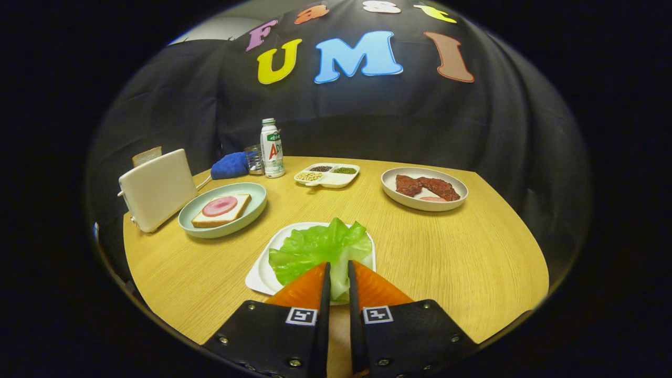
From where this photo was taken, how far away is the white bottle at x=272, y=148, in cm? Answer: 46 cm from the camera.
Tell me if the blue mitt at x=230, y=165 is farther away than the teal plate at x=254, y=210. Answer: yes
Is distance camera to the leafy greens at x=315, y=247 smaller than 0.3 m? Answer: yes
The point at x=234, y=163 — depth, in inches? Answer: I'd say 20 in.
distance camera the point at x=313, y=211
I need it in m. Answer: 0.32 m, roughly.
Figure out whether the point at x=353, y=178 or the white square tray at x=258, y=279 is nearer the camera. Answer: The white square tray at x=258, y=279 is nearer.
